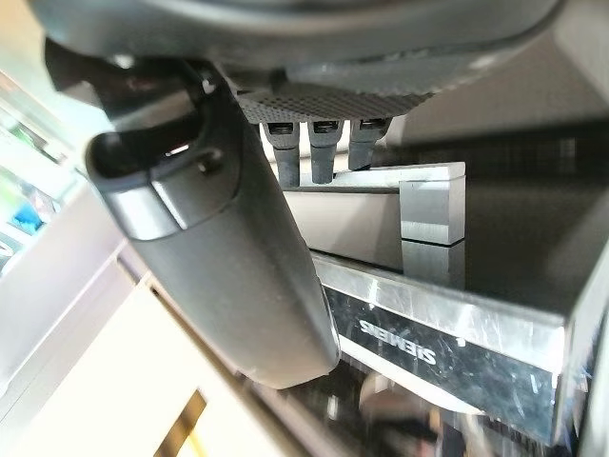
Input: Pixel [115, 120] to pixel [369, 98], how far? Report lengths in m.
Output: approx 0.051 meters
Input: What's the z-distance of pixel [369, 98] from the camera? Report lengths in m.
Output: 0.064 meters, roughly.
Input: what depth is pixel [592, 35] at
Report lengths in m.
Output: It's about 0.168 meters away.
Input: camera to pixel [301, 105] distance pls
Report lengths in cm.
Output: It's roughly 6.9 centimeters from the lens.
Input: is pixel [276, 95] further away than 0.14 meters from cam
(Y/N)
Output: N.
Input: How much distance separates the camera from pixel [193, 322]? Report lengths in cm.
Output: That's 7.8 centimeters.
